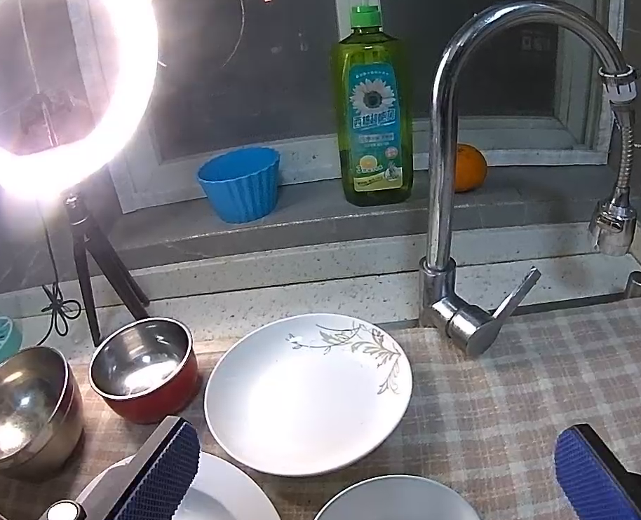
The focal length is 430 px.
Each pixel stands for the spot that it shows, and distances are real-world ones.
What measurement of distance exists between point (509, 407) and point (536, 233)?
0.935 feet

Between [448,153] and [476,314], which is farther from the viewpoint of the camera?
[476,314]

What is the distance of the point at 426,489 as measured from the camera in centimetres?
23.6

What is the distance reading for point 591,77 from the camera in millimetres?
551

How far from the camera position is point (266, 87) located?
577 millimetres

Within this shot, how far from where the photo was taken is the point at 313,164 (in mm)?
617

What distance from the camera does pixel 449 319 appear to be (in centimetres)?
38.5

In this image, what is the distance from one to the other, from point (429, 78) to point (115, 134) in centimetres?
42.2

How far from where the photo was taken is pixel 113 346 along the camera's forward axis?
0.40 meters

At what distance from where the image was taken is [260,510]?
0.26 m

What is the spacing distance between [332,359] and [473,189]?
0.30 metres

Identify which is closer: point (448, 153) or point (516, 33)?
point (448, 153)

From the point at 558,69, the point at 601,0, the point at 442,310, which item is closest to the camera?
the point at 442,310

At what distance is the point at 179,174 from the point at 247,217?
0.16 m

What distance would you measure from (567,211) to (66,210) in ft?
2.04

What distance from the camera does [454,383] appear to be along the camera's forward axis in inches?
14.25

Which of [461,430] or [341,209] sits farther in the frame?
[341,209]

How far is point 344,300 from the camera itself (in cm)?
53.1

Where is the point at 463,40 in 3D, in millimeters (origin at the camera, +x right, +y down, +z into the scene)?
(97, -160, 270)

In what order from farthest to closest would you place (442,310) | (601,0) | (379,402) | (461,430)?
(601,0) → (442,310) → (379,402) → (461,430)

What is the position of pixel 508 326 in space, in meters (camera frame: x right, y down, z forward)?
(0.190, 0.066, 0.408)

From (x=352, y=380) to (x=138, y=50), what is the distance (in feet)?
1.20

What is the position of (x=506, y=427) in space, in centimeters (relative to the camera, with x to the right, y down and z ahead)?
(15.2, 13.7, 31.5)
